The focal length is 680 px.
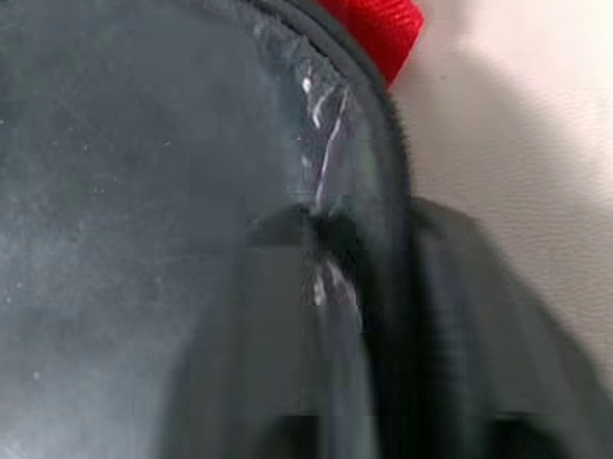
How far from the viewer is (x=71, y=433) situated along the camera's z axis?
109mm

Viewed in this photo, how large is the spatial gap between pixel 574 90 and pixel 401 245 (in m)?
0.053

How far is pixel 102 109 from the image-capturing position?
0.121 m

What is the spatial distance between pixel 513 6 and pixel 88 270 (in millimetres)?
88

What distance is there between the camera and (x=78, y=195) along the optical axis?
0.121 meters

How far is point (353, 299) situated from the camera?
8.1 centimetres

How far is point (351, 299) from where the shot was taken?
0.081m

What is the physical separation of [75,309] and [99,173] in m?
0.024

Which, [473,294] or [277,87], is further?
[277,87]

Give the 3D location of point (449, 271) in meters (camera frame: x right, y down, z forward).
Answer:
(0.015, 0.004, 0.074)

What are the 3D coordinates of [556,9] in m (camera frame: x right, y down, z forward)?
(0.044, -0.039, 0.118)

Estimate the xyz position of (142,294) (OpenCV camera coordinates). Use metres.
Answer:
(-0.026, 0.010, 0.111)

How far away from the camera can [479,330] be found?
69mm

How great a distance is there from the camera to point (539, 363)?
6.8cm

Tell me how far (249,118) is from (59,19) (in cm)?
4.9

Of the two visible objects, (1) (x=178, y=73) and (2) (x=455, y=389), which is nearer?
(2) (x=455, y=389)

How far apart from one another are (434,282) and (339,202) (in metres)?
0.019

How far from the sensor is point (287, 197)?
9.9 centimetres

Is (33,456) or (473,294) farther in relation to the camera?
(33,456)

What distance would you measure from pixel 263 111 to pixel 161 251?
2.8cm

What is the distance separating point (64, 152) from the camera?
123 mm
